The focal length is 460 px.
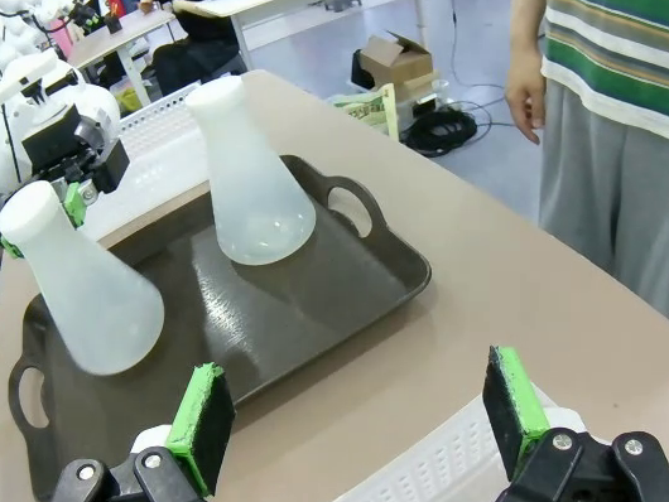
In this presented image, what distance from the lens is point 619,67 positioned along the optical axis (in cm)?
44.1

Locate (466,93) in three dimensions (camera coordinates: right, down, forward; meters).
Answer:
(0.746, -0.901, 2.439)

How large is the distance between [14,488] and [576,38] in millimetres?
813

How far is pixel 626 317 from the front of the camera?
31.2cm

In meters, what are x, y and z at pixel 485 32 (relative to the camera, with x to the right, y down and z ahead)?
(1.156, -1.710, 3.150)

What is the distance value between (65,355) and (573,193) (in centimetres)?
72.3

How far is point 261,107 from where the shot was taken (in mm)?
750

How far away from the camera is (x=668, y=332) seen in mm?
290

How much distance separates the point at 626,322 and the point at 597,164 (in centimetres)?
34.3

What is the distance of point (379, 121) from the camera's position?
198.3 cm

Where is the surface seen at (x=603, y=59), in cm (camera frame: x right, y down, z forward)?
(32.4, -23.5, 45.5)

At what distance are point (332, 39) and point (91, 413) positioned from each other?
3802mm

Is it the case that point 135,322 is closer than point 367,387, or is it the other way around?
point 367,387

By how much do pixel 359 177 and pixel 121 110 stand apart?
12.154 ft

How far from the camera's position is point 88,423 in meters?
0.35

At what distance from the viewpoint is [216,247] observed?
491mm

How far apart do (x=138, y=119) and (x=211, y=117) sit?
0.41 meters

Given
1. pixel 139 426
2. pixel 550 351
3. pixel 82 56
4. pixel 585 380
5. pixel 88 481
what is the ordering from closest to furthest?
pixel 88 481 < pixel 585 380 < pixel 550 351 < pixel 139 426 < pixel 82 56

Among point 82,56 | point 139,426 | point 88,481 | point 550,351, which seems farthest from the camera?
point 82,56

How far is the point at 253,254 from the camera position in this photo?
43.3 centimetres

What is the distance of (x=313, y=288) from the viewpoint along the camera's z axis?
41.4cm

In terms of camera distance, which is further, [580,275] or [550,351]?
[580,275]

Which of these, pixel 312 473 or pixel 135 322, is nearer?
pixel 312 473
